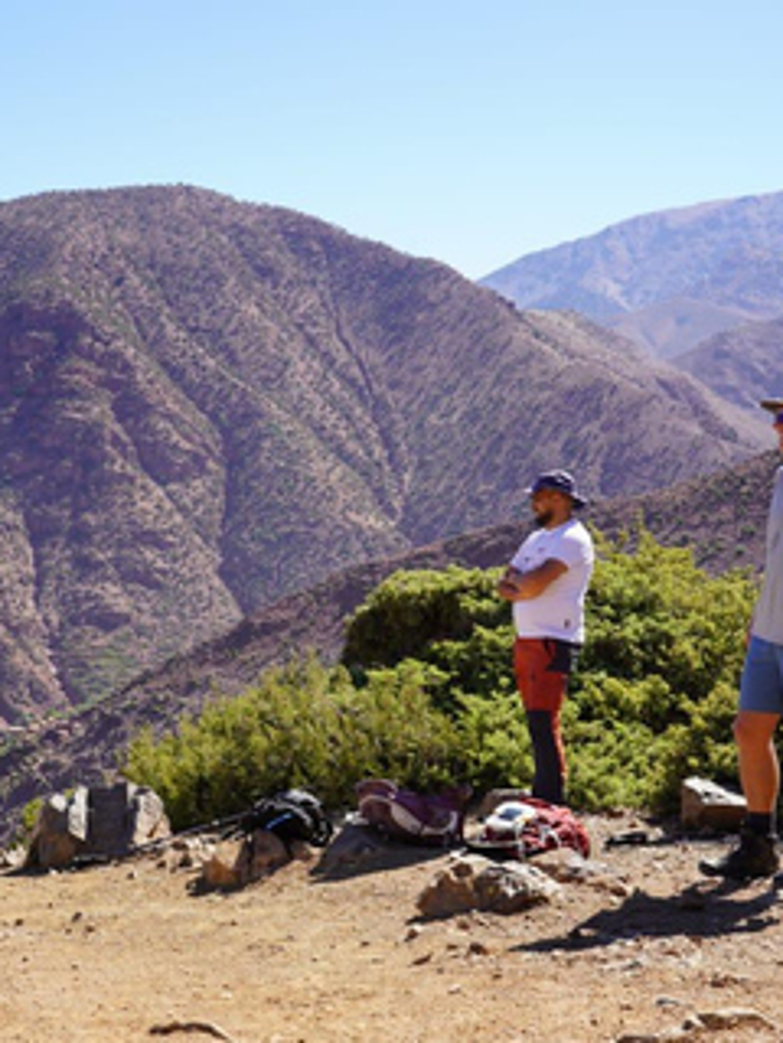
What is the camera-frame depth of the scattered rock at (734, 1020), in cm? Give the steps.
Opposite edges: (697, 1020), (767, 1017)
Real size parallel to the image plane: about 17.7 cm
Apparent size = sqrt((767 - 697)^2 + (1020 - 1017)^2) = 70 px
Focal length: about 1410 px
Depth = focal length * real size / apparent size = 1410 * 17.7 / 70 = 356.5 cm
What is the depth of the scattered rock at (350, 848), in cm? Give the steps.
Opposite edges: (365, 824), (326, 877)
Real size parallel to the image plane: about 30.5 cm
Apparent size = sqrt((365 - 326)^2 + (877 - 824)^2) = 66 px
Depth = focal length * real size / apparent size = 1410 * 30.5 / 66 = 651.6 cm
